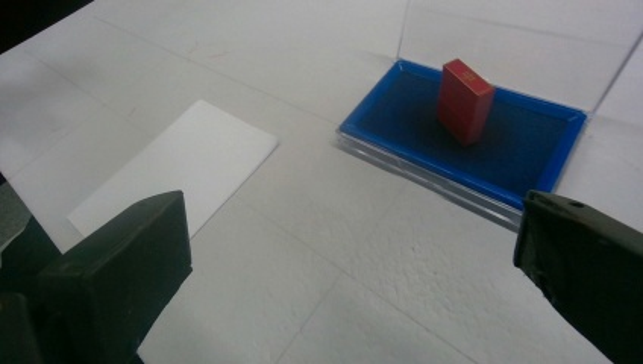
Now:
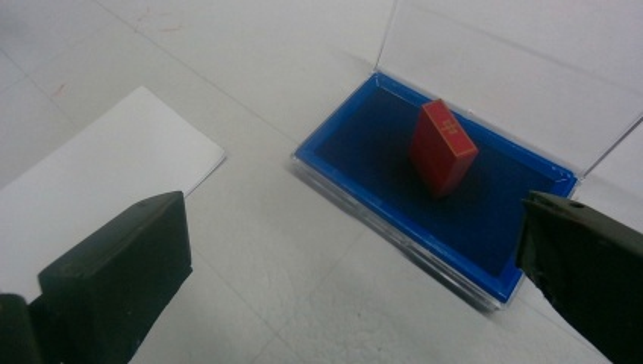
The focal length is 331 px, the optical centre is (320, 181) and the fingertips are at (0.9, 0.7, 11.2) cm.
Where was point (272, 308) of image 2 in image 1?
[336, 252]
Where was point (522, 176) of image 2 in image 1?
[537, 120]
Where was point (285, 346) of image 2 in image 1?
[352, 279]
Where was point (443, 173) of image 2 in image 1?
[468, 116]
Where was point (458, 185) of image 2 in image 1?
[483, 132]
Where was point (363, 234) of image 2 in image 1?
[406, 186]
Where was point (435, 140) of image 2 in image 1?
[457, 90]
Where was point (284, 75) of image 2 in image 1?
[319, 75]
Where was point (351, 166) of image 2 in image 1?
[388, 131]
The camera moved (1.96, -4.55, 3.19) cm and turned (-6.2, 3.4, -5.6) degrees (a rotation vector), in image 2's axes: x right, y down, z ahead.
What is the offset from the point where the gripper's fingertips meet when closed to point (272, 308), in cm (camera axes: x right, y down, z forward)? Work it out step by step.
Same point in image 1: (336, 252)
Lens distortion: small
Corrected for the turn = (336, 252) rotated by (6.2, -3.4, 5.6) degrees = (311, 216)
Shift in y = 216 - 308 = -92 px
Pixels from centre = 216 - 181 = 35 px
Depth = (focal length * move down - pixels from centre * move ahead) / shift = (331 * (-4.55) - 35 * 3.19) / (-92) = (-1506.05 - 111.65) / (-92) = -1617.7 / (-92) = 17.6 cm
Right of the camera = (x - centre x) * depth / focal length = (272 - 320) * 17.6 / 331 = -2.6 cm
Down from the camera = (y - centre y) * depth / focal length = (308 - 181) * 17.6 / 331 = 6.8 cm
From the fingertips = (right, down, depth) - fingertips = (-2.6, 6.8, 17.6) - (0.9, 0.7, 11.2) = (-3.5, 6.1, 6.4) cm
Between the fingers? no
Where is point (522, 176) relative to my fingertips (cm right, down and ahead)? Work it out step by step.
Same point in image 1: (537, 120)
Lens distortion: small
Corrected for the turn = (537, 120) rotated by (6.2, -3.4, 5.6) degrees = (521, 106)
Shift in y = 106 - 176 = -70 px
Pixels from centre = 106 - 181 = -75 px
Depth = (focal length * move down - pixels from centre * move ahead) / shift = (331 * (-4.55) - (-75) * 3.19) / (-70) = (-1506.05 - (-239.25)) / (-70) = -1266.8 / (-70) = 18.1 cm
Right of the camera = (x - centre x) * depth / focal length = (522 - 320) * 18.1 / 331 = 11.0 cm
Down from the camera = (y - centre y) * depth / focal length = (176 - 181) * 18.1 / 331 = -0.3 cm
From the fingertips = (right, down, depth) - fingertips = (11.0, -0.3, 18.1) - (0.9, 0.7, 11.2) = (10.1, -1.0, 6.9) cm
Between the fingers? no
